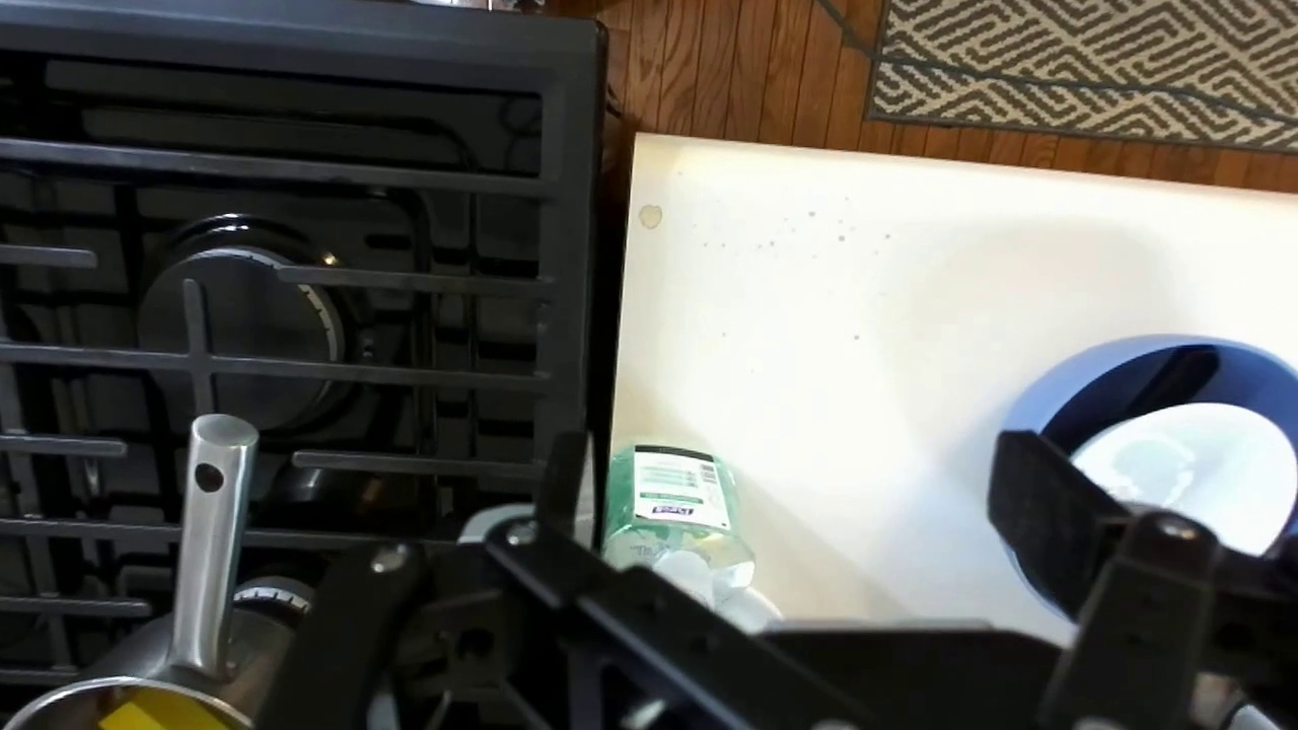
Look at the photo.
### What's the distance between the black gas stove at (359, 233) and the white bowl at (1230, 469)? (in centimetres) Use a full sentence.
The distance of the black gas stove at (359, 233) from the white bowl at (1230, 469) is about 48.9 cm.

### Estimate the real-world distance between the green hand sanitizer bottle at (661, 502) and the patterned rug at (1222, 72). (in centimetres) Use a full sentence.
Measured in 3D, the distance from the green hand sanitizer bottle at (661, 502) to the patterned rug at (1222, 72) is 141.3 cm.

